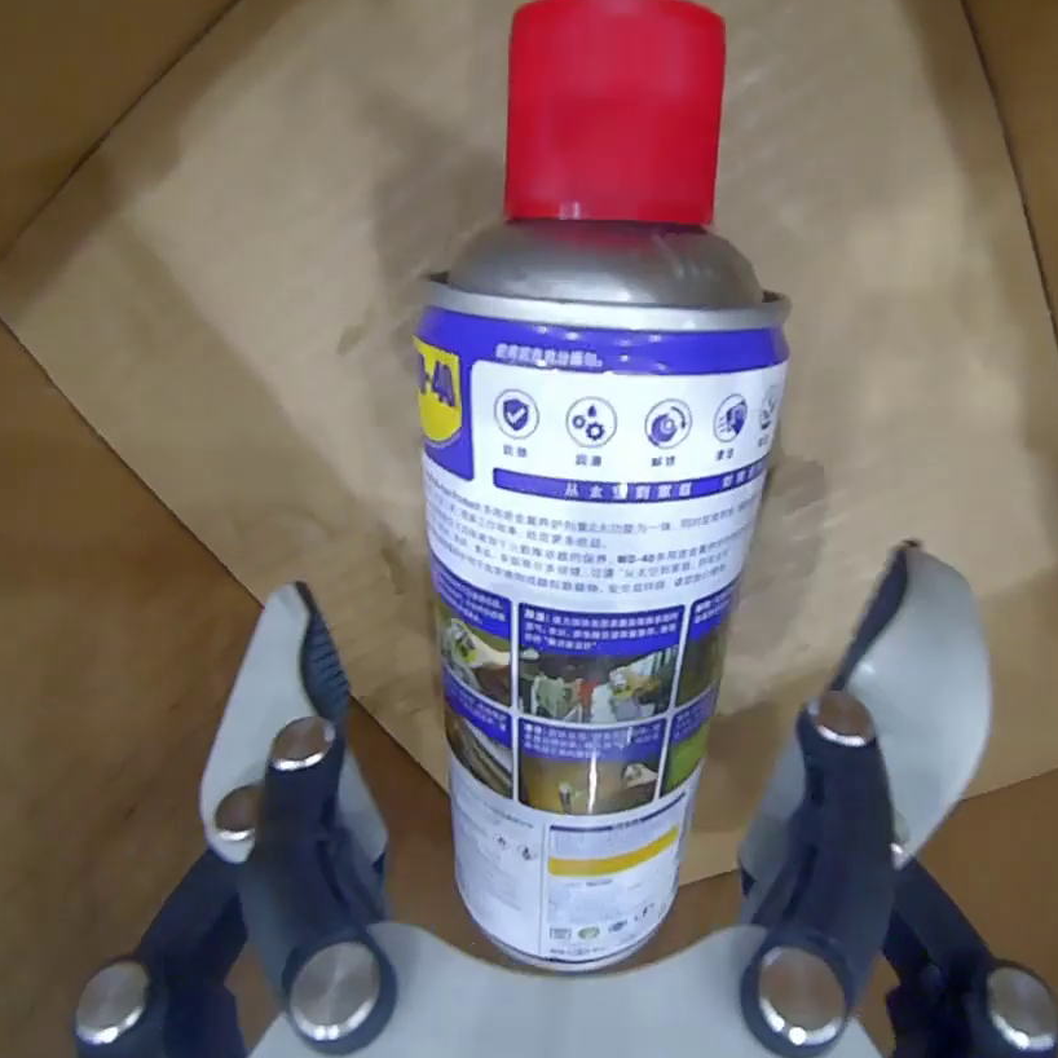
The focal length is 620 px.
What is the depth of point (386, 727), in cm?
21.0
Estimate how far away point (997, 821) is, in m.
0.20
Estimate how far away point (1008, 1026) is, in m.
0.06
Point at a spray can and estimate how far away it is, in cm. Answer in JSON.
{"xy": [602, 352], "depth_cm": 7.0}
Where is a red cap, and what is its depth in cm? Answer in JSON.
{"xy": [613, 78], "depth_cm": 7.5}
